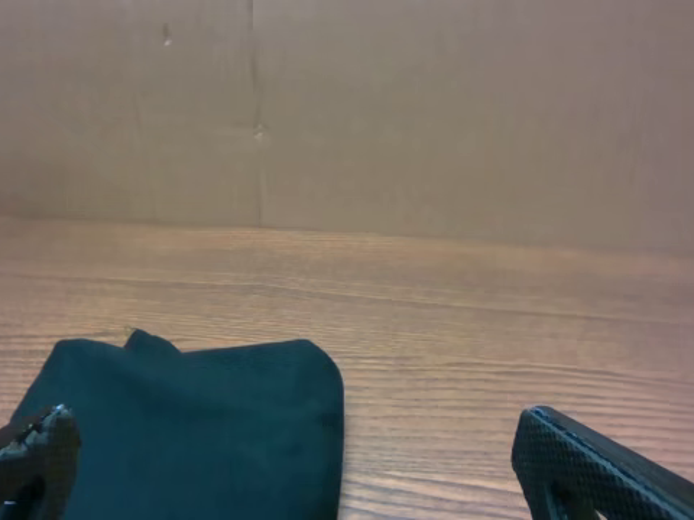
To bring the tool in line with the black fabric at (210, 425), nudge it left.
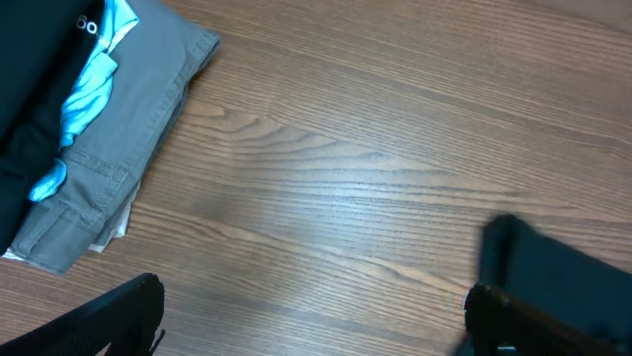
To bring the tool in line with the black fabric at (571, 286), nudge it right.
